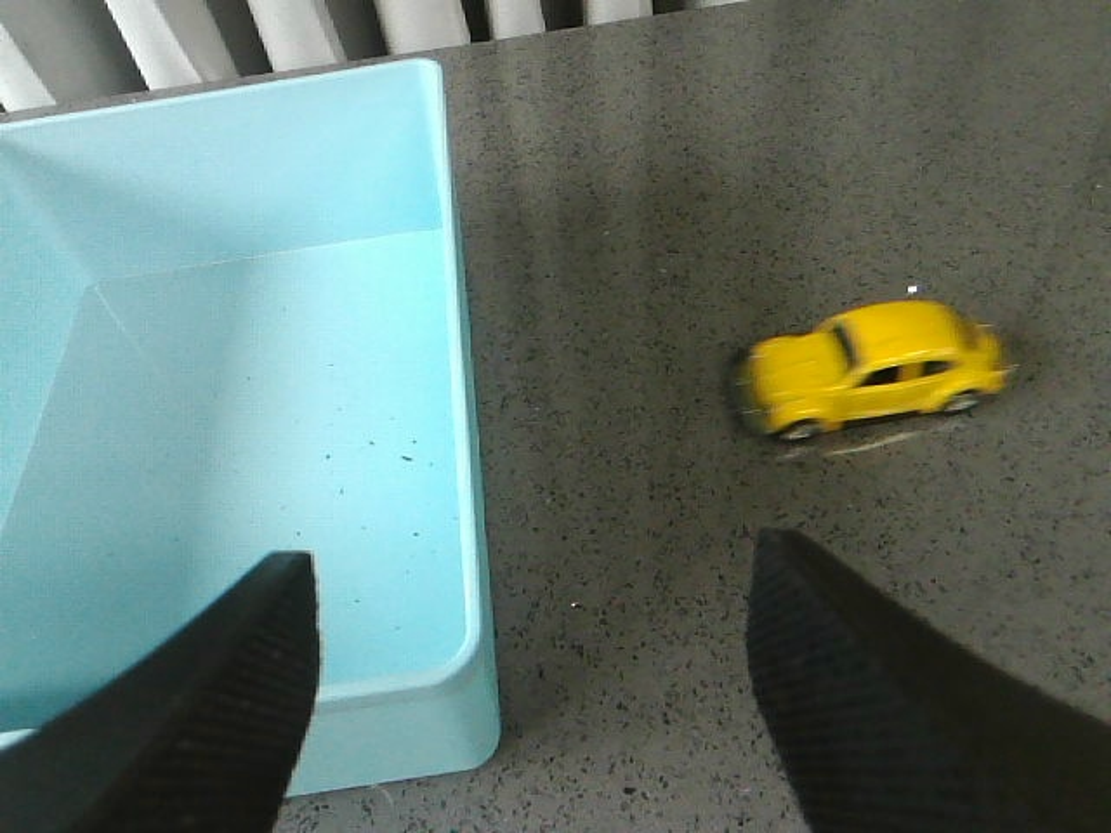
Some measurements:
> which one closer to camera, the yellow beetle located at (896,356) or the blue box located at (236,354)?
the yellow beetle
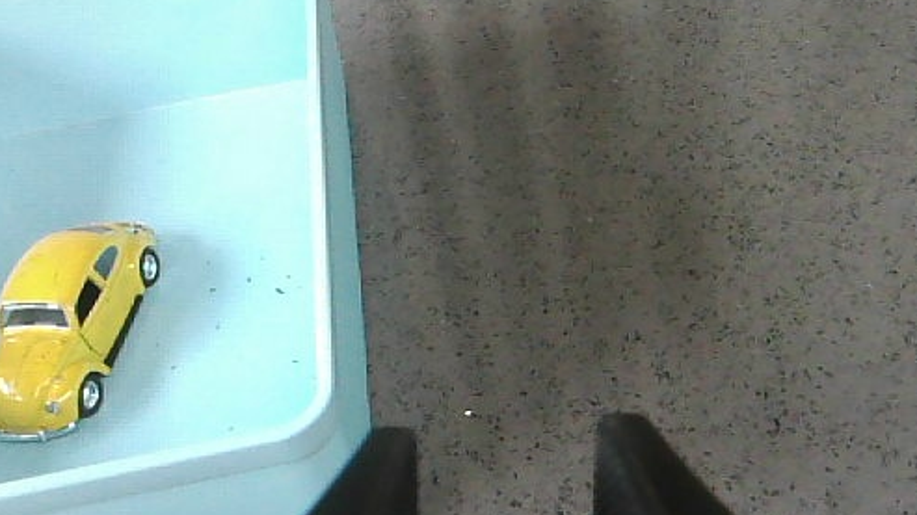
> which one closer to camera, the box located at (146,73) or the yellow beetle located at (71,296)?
the yellow beetle
